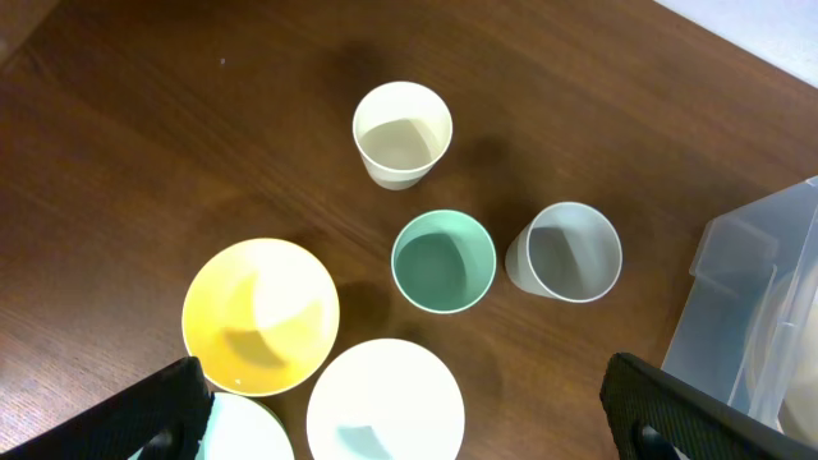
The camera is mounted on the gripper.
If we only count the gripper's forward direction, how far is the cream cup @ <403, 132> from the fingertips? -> 31.7 cm along the approach axis.
